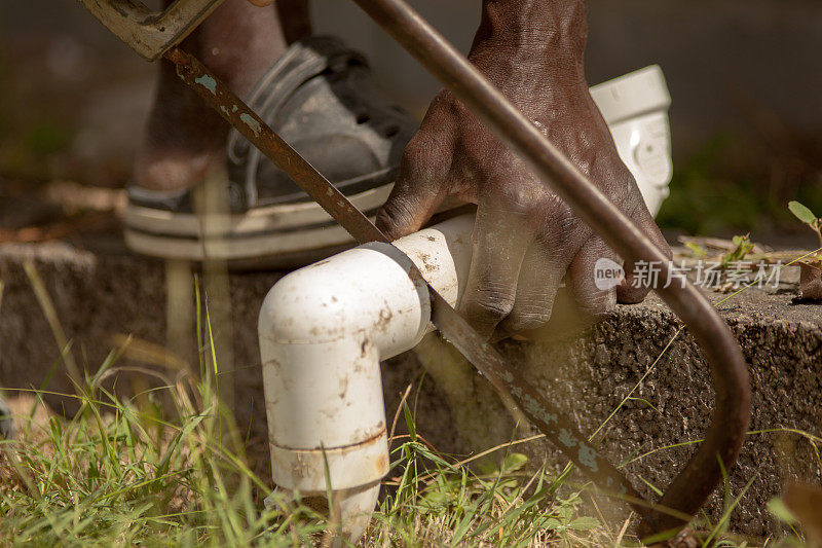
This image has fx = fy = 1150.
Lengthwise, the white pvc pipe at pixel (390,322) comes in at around 11 inches.
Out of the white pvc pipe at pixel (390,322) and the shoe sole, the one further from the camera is the shoe sole.
